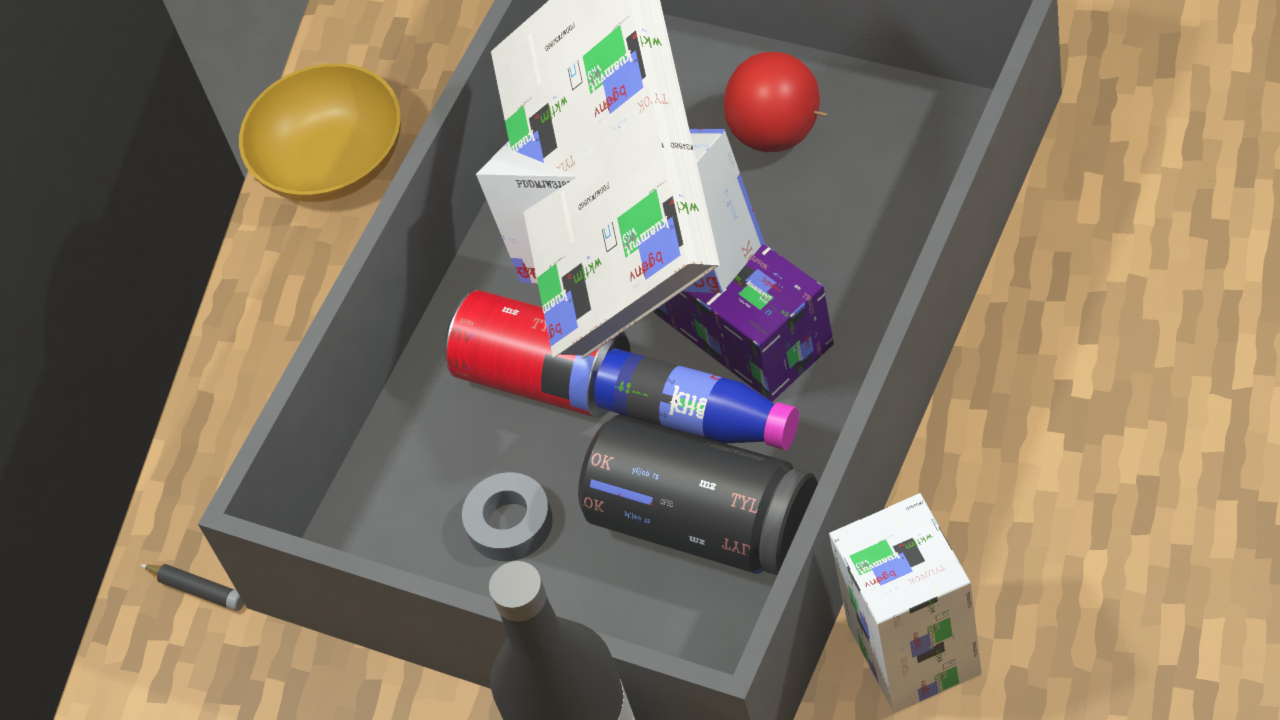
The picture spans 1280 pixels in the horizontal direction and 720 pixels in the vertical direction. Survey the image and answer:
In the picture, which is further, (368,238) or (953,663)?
(368,238)

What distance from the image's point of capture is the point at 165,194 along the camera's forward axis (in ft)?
8.317

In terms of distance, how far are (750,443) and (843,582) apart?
0.623 ft

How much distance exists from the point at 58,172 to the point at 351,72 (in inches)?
12.96

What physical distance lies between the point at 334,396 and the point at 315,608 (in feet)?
0.526

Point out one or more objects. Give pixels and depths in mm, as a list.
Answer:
- book [623,160]: 1826 mm
- bottle [691,401]: 1847 mm

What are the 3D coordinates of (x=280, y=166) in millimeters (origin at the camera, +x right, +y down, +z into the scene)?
(-282, -152, 2137)

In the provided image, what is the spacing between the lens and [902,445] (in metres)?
1.893

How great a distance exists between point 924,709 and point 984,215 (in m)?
0.366

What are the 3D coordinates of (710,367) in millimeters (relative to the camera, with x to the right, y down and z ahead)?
(51, 5, 1975)

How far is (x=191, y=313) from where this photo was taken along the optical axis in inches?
103.05

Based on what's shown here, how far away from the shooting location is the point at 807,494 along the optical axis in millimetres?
1842

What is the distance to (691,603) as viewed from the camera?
6.135 ft

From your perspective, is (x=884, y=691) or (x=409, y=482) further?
(x=409, y=482)

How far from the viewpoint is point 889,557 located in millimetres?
1723

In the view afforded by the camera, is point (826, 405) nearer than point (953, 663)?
No

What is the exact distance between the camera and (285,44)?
3.477 meters

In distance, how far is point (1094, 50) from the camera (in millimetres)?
2083
